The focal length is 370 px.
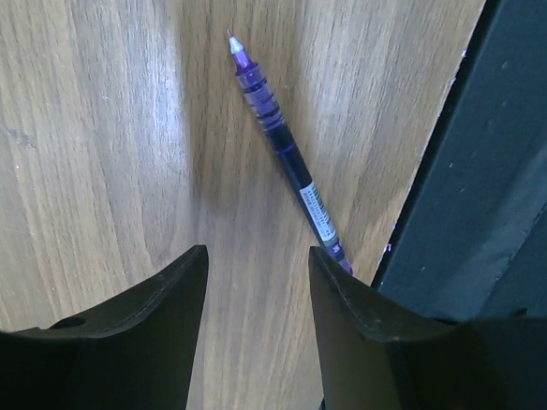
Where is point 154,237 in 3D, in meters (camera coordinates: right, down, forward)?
(-0.056, 0.015, 0.171)

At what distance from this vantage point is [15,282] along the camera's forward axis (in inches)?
7.17

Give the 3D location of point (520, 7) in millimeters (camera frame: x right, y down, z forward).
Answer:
(85, -69, 126)

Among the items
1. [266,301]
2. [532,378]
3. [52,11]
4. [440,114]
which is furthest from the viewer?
[266,301]

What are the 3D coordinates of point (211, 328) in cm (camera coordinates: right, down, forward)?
(-3.5, 7.0, 20.7)

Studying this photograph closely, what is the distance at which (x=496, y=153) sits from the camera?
0.16 meters

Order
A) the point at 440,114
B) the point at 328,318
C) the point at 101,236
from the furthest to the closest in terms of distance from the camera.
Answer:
the point at 101,236 → the point at 440,114 → the point at 328,318

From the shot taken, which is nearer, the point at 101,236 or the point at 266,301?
the point at 101,236

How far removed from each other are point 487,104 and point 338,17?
0.229 feet

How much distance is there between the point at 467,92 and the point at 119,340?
14.6cm

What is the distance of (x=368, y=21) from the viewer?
0.13 meters

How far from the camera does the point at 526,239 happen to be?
0.18 metres

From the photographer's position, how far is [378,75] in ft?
0.45

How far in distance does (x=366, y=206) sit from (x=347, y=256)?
30 mm

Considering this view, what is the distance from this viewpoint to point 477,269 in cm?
19.1

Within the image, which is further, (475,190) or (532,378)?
(475,190)

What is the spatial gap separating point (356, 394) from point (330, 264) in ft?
0.17

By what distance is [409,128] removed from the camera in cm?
14.9

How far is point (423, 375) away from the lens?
0.05 meters

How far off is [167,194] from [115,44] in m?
0.06

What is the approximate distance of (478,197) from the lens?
6.62 inches

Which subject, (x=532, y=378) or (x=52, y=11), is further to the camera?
(x=52, y=11)

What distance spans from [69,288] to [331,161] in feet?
0.48
